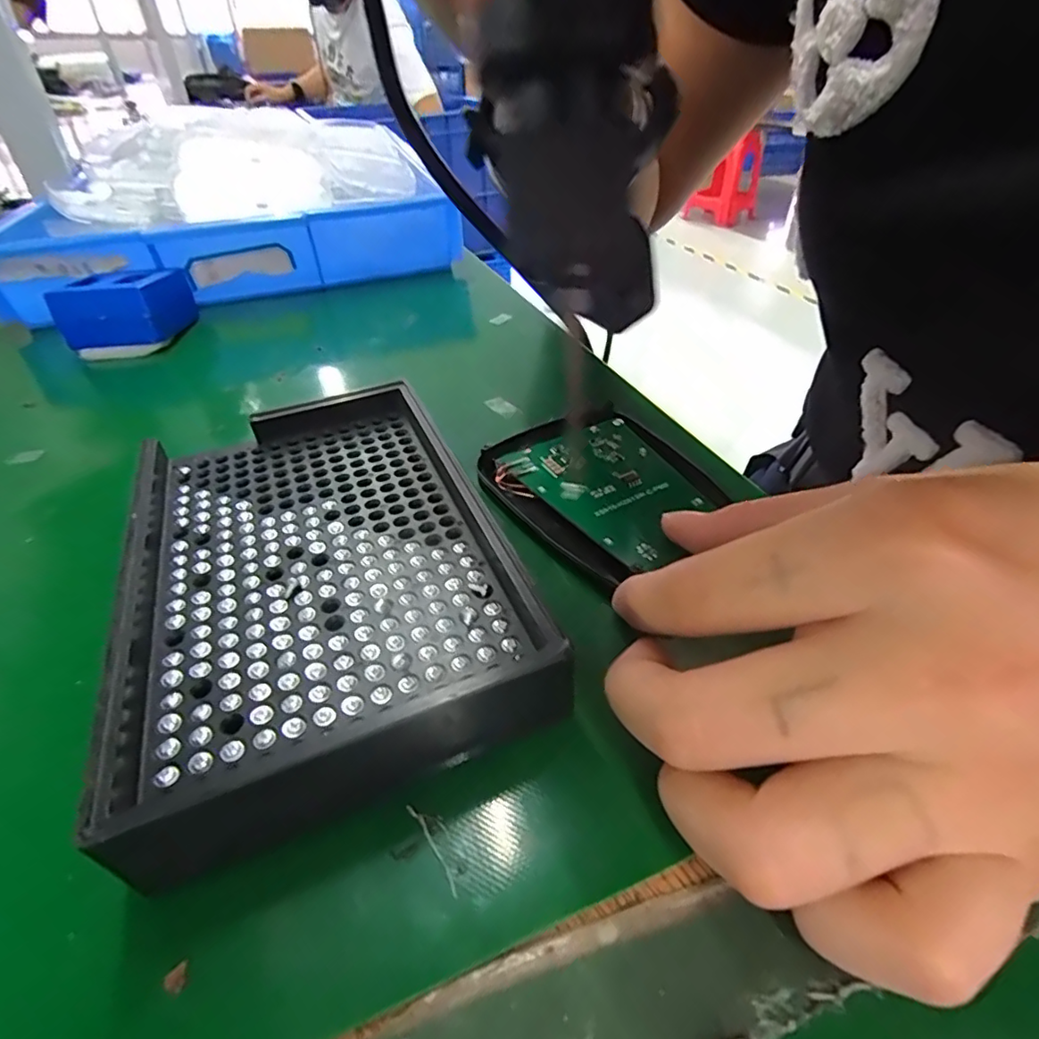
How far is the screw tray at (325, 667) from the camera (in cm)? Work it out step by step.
Endpoints: (80, 851), (567, 638)
True size ≈ 14.1 cm
Size in pixels = sqrt((567 - 80)^2 + (851 - 638)^2) = 532 px
Focal length ≈ 570 px
Distance = focal length * true size / size in pixels = 570 * 14.1 / 532 = 15.1 cm
